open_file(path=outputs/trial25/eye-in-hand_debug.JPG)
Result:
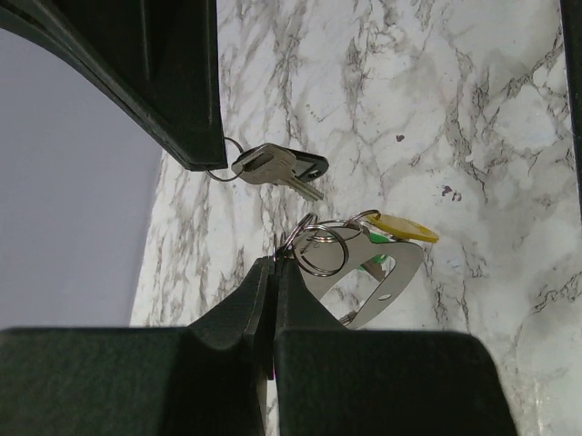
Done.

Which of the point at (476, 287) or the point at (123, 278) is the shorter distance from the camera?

point at (476, 287)

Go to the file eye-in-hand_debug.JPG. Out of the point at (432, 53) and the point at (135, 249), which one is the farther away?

point at (135, 249)

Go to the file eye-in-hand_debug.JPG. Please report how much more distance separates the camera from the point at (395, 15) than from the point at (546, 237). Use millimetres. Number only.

147

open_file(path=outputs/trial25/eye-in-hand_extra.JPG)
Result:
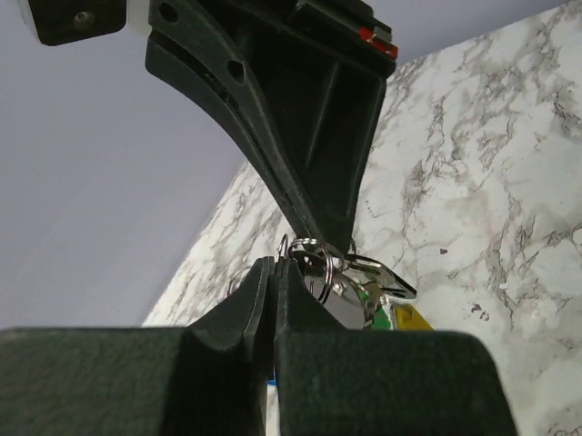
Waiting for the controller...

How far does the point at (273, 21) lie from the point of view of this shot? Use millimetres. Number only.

139

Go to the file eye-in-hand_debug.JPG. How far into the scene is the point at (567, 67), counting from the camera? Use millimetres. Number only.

276

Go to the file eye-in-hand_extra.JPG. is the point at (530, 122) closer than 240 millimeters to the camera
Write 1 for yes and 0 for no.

0

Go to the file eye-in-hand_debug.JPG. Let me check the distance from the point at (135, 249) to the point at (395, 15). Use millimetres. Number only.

623

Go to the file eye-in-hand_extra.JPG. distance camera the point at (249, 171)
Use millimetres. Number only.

860

